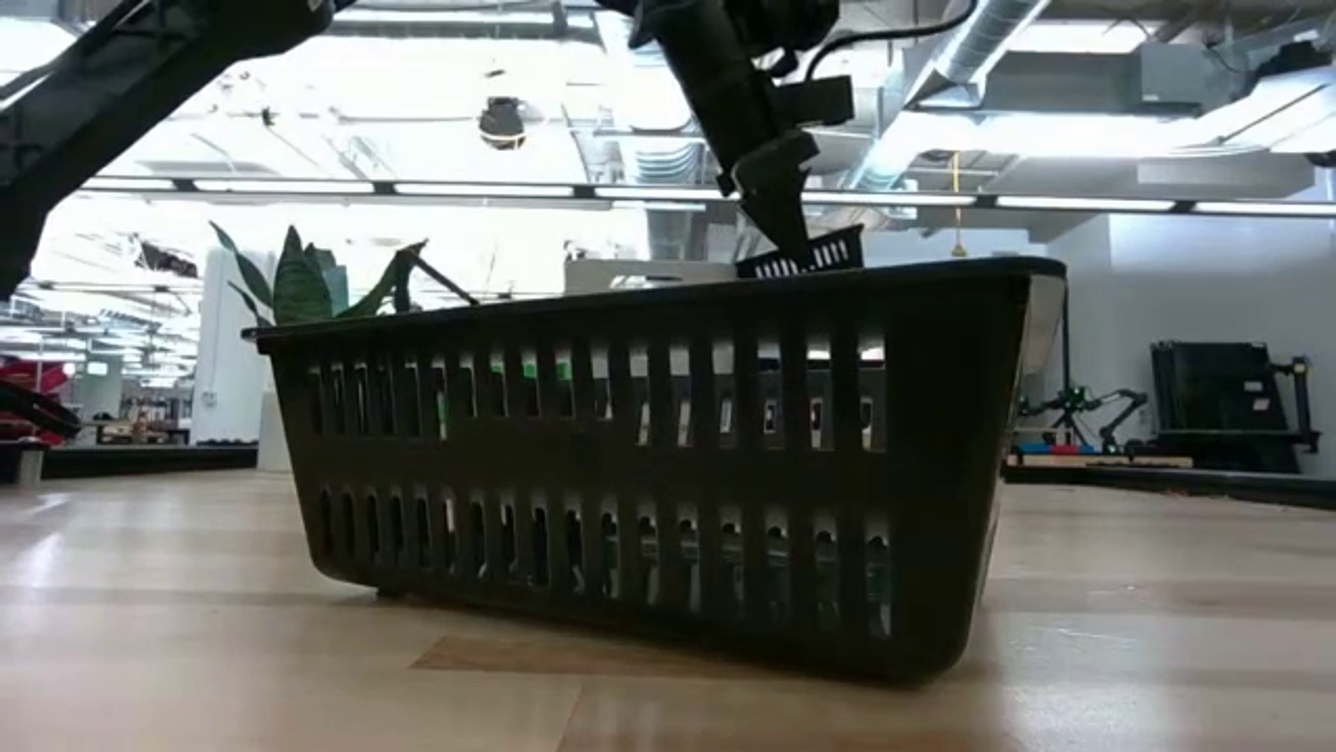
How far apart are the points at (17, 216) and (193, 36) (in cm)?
14.5
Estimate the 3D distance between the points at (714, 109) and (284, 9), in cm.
28.6
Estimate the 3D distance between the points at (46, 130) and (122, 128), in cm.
3.6
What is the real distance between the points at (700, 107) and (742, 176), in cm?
8.9
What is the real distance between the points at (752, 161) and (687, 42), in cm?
11.5
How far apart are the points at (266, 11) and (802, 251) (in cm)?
39.3
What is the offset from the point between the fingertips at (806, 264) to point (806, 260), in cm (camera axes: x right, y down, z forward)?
-0.1, -0.2, -0.6
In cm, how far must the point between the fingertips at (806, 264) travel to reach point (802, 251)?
1.4
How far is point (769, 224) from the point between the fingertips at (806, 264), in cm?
4.9
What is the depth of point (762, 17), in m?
0.494
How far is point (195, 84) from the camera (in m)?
0.431
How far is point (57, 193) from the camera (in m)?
0.408
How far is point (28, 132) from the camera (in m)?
0.380
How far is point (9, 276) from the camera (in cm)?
40.6
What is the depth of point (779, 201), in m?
0.515
